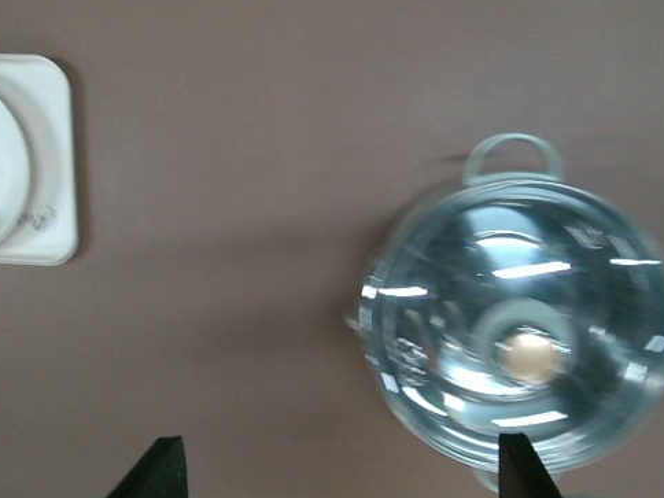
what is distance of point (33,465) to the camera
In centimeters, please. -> 66.9 cm
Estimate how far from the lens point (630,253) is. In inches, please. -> 16.1 in
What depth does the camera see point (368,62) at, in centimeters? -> 52.5 cm
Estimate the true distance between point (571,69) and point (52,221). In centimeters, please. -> 56.7 cm
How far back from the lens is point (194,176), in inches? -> 22.7 in
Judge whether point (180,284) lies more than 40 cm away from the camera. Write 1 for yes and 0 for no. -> 1
